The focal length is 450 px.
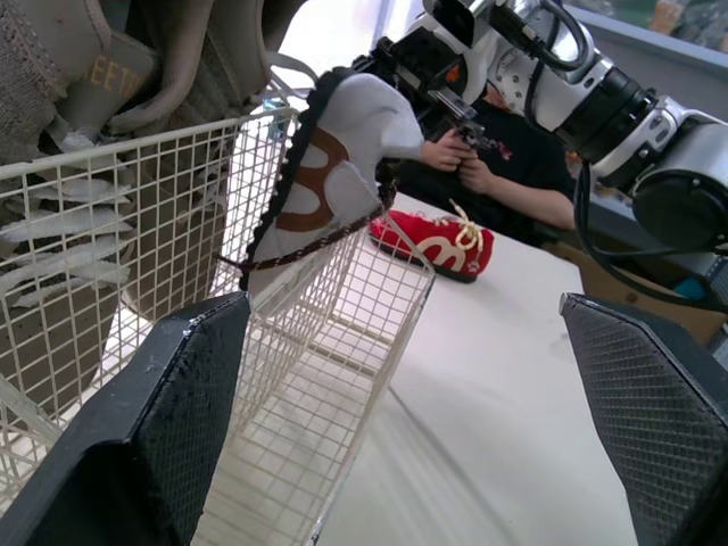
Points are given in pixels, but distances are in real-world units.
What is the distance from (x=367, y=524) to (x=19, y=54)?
11.05 inches

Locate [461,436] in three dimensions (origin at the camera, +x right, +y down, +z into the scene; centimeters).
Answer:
(7.6, 13.2, 35.6)

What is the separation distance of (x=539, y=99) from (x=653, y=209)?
4.25 inches

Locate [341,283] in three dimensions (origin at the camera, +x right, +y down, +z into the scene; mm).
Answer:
(-21, 11, 384)

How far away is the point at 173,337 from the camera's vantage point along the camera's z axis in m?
0.07

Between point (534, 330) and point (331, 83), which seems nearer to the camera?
point (331, 83)

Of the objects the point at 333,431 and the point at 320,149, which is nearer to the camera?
the point at 320,149

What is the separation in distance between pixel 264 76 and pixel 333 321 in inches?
9.48

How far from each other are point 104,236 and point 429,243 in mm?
413

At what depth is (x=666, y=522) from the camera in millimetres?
64

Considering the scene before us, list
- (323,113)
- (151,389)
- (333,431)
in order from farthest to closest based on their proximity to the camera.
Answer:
(333,431), (323,113), (151,389)

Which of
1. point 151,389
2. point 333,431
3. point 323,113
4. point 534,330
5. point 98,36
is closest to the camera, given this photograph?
point 151,389

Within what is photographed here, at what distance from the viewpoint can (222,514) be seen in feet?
0.81

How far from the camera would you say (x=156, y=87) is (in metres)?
0.19

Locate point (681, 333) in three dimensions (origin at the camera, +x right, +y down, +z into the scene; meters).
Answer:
(0.051, 0.010, 0.072)

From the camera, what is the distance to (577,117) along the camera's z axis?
11.97 inches

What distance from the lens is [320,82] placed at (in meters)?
0.23

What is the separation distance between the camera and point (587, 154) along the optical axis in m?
0.32

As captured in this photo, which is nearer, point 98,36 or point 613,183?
point 98,36

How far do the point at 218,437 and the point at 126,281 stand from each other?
192 millimetres

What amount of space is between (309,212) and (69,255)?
0.11m

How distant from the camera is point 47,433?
109 millimetres

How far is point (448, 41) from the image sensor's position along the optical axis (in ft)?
0.89
